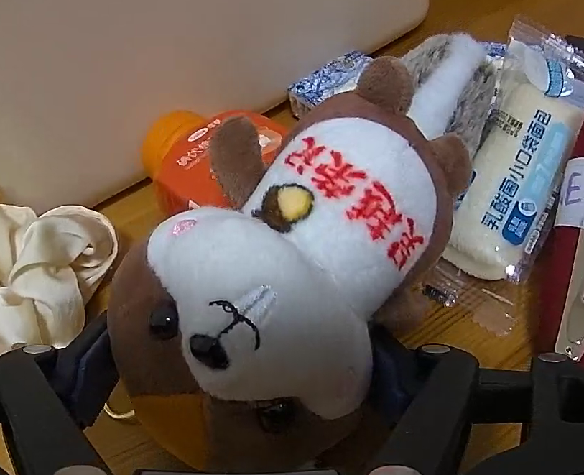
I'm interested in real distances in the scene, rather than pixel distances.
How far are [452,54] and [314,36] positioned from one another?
9.7cm

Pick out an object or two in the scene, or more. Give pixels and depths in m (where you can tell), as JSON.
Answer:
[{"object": "cream scrunchie", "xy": [31, 271], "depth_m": 0.166}, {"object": "orange tube", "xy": [204, 164]}, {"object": "beige container", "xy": [168, 13], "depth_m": 0.192}]

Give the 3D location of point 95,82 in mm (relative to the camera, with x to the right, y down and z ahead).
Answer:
(-76, -60, 192)

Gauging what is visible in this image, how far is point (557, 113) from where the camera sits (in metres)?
0.183

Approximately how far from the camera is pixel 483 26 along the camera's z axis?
0.306 m

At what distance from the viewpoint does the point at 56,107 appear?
189 millimetres

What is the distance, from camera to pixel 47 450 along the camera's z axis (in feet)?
0.217

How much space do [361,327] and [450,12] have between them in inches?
11.17

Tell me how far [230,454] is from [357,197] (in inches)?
2.49

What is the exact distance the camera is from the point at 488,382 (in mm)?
94

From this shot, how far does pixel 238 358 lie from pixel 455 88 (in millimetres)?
114

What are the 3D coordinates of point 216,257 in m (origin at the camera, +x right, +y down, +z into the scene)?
(-0.014, 0.004, 0.102)

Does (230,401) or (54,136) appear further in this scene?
(54,136)

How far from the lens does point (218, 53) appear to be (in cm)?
21.9

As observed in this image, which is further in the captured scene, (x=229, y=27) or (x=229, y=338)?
(x=229, y=27)

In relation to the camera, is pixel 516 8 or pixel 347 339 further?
pixel 516 8

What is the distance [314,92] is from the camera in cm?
24.7

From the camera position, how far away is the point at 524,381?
0.093 meters
